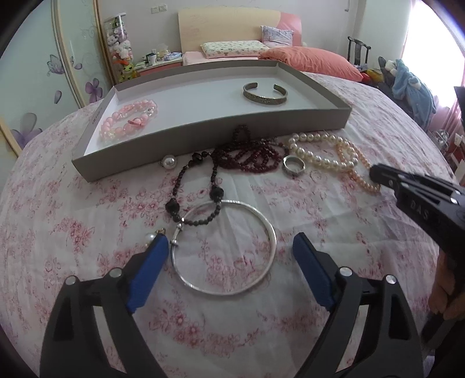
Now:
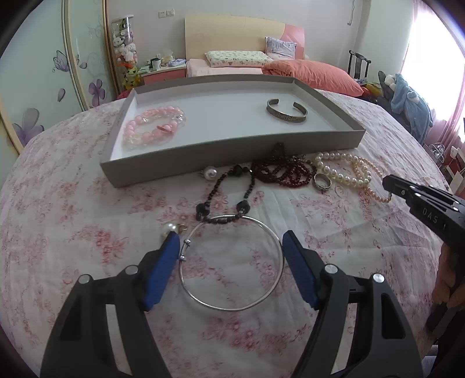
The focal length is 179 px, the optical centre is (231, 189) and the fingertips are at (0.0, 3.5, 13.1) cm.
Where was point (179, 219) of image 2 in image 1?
[136, 209]
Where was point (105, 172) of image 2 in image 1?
[77, 168]
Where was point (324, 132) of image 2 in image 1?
[300, 111]
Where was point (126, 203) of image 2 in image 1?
[96, 196]
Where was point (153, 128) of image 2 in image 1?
[125, 122]
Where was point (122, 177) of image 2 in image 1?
[92, 172]
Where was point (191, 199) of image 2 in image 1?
[150, 188]
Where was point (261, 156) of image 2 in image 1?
[225, 141]
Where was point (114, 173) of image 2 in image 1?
[85, 168]
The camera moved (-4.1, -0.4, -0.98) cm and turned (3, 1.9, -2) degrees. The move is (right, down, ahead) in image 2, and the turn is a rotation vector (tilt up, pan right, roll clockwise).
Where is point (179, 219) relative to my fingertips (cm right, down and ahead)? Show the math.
Same point in image 1: (136, 209)
Lens distortion: too large to triangulate
Depth ≈ 13.8 cm
Right of the camera ≈ -4.2 cm
Down from the camera ≈ 2.4 cm
Offset = (right, down, depth) − fingertips = (-4.2, 2.4, 13.8) − (0.0, 3.5, 13.1) = (-4.2, -1.1, 0.7) cm
Would closing now pinch that exact spot? maybe
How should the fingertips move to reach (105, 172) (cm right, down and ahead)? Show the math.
Same point in image 1: (77, 168)
Lens distortion: too large to triangulate
Depth ≈ 13.2 cm
Right of the camera ≈ -11.5 cm
Down from the camera ≈ -1.6 cm
Offset = (right, down, depth) − fingertips = (-11.5, -1.6, 13.2) − (0.0, 3.5, 13.1) = (-11.5, -5.1, 0.1) cm
Would closing now pinch that exact spot? no
